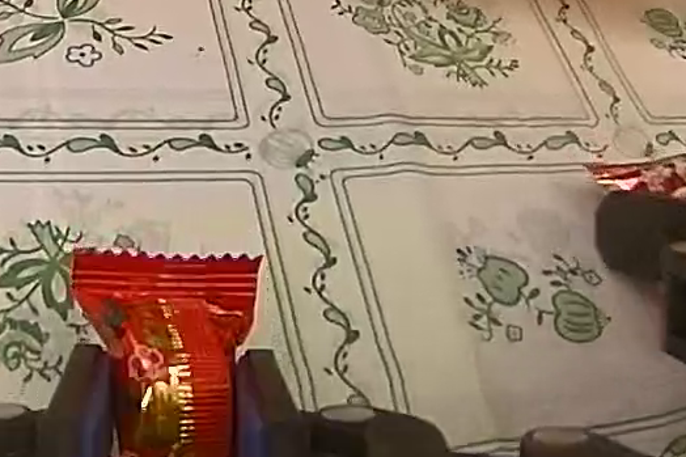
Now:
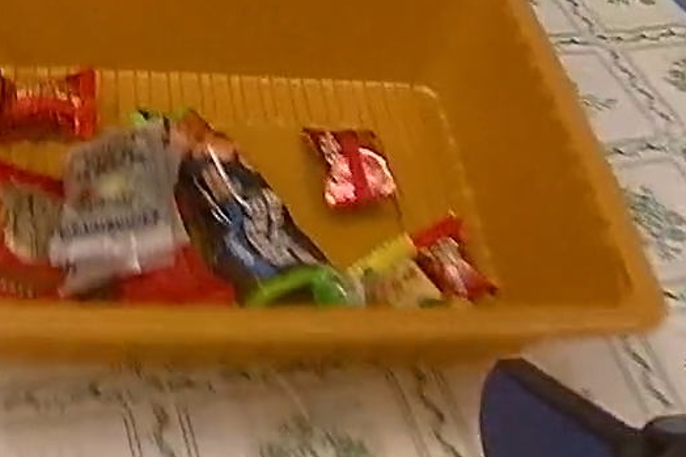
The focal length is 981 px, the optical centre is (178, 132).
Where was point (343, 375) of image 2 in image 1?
out of view
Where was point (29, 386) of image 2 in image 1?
out of view
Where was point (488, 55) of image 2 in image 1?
out of view
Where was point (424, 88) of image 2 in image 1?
out of view
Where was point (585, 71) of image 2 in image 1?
out of view
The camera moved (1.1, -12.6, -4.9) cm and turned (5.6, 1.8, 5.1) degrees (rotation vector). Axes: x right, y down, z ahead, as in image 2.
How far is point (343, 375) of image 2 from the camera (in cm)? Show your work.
Match in image 1: out of view, so can't triangulate
Estimated depth ~ 35.1 cm
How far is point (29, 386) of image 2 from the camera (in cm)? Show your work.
Match in image 1: out of view, so can't triangulate
Estimated depth ~ 33.4 cm
